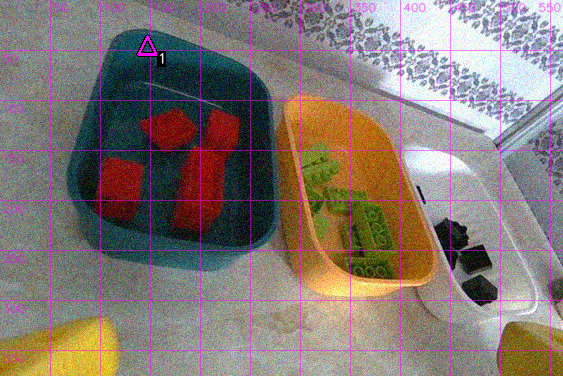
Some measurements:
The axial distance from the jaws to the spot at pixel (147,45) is 0.348 m.
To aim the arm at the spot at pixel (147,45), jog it 0.164 m to the left and 0.043 m up.
